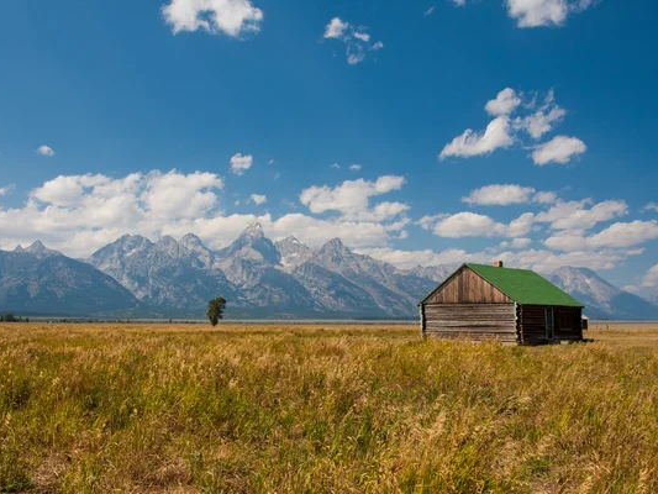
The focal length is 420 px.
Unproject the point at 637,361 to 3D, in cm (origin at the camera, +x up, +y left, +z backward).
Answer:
(-386, -1040, -1396)

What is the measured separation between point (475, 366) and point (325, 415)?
15.4 feet

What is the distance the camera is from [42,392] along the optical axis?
6587mm

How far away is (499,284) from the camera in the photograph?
3580cm

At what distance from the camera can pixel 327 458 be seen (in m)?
3.87

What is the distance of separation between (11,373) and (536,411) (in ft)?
27.8

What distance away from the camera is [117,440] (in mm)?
4850

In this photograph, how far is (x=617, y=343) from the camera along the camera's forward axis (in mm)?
33043

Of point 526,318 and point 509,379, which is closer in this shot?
point 509,379

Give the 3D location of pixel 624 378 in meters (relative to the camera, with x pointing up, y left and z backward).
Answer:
(-3.14, -7.03, -9.89)

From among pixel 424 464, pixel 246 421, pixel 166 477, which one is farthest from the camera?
pixel 246 421

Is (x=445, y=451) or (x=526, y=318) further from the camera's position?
(x=526, y=318)

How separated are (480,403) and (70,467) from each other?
5515 mm

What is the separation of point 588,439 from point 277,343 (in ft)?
36.3

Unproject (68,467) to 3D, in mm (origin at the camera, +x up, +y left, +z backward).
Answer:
(-2145, 2528, -4154)

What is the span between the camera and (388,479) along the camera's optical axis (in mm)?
3217

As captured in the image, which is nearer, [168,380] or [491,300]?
[168,380]

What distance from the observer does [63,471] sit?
4317mm

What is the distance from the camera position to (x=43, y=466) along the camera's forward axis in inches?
177

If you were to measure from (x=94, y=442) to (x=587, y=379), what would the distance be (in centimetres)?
829

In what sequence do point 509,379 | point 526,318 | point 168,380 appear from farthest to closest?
point 526,318, point 509,379, point 168,380

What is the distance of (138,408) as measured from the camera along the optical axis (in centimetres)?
615

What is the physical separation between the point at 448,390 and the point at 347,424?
9.75 ft
